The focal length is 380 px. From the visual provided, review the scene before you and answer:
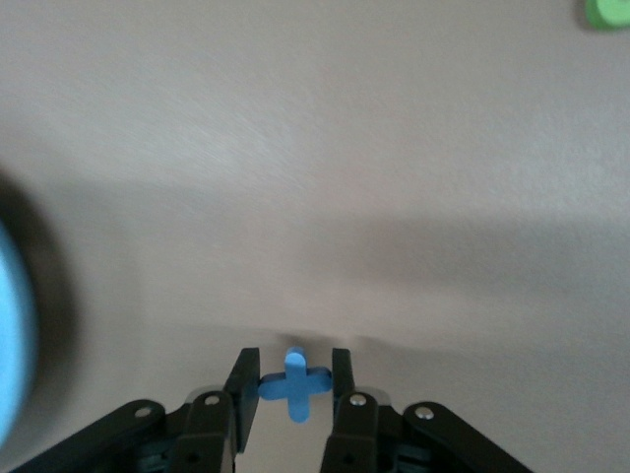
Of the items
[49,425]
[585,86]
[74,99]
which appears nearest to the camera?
[585,86]

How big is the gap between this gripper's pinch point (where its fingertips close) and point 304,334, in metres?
0.026

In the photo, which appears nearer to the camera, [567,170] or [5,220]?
[567,170]

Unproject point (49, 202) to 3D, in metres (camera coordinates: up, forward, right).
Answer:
(0.019, 0.188, -0.133)

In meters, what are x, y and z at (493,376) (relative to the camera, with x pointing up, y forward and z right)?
(-0.063, 0.176, 0.082)

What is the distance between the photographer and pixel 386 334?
7.05 inches

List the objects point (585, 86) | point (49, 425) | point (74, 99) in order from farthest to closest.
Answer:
point (49, 425), point (74, 99), point (585, 86)

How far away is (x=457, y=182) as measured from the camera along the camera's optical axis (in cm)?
16.8

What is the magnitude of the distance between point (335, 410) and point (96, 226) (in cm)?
14.4

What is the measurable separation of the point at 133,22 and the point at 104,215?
0.298ft

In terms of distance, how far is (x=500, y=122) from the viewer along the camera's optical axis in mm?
163

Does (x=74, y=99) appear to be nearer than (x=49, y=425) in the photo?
Yes

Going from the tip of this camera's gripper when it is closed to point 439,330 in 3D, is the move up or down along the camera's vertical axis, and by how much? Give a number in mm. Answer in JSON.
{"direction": "up", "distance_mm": 21}

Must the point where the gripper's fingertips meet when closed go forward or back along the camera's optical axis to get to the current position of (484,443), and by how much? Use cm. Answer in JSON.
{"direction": "back", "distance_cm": 6.8}

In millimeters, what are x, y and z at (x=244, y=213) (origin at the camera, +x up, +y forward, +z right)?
(13, 179, -34)

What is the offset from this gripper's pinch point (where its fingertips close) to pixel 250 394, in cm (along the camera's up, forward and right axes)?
(0.6, -2.4, -1.5)

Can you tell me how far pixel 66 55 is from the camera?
0.179 m

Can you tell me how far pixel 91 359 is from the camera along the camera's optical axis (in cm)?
19.5

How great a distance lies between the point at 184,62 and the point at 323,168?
80 mm

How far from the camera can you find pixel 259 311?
0.604 feet

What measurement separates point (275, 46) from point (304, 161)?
0.052 m

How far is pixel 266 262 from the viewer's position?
0.181 m

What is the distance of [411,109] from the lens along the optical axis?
0.166 m

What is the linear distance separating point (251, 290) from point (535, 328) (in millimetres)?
132

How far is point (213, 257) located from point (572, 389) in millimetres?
178

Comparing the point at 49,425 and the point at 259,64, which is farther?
the point at 49,425

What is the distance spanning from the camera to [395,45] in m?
0.164
